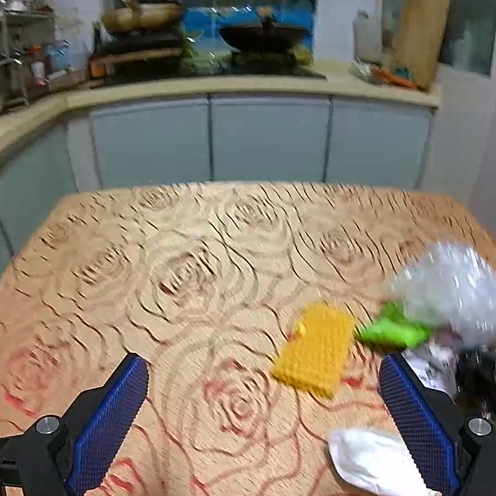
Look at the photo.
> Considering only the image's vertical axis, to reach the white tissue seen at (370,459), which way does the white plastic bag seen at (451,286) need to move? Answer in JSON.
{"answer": "down"}
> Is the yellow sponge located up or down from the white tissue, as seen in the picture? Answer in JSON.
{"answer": "up"}
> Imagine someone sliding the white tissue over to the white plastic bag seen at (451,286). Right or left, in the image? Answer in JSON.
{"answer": "right"}
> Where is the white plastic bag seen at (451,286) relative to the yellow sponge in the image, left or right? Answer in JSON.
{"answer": "right"}
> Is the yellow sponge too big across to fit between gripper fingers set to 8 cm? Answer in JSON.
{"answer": false}
